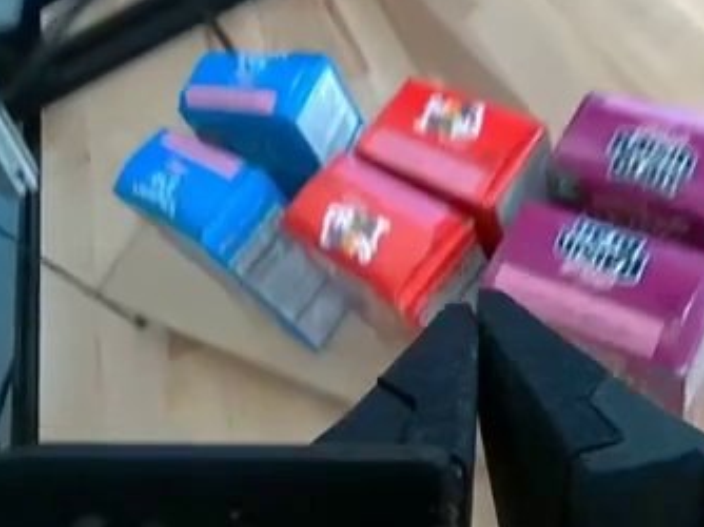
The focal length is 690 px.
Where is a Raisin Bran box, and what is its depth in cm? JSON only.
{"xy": [447, 140], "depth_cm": 27.3}
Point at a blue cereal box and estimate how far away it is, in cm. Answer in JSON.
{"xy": [213, 201], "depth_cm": 29.3}
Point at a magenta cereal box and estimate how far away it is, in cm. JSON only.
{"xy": [631, 291], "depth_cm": 21.1}
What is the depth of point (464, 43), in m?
0.55
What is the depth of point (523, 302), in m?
0.22
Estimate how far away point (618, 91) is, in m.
0.47
